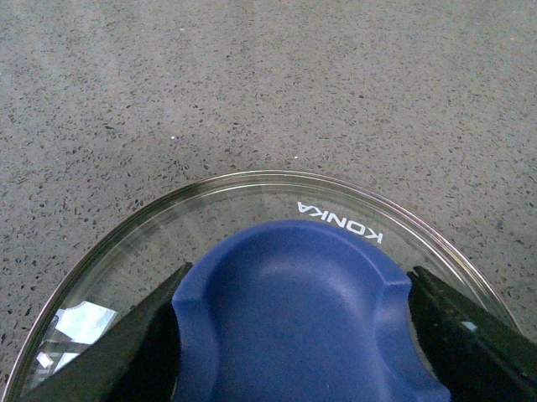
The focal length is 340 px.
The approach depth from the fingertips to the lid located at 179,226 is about 3.8 cm.
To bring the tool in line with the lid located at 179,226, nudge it left.
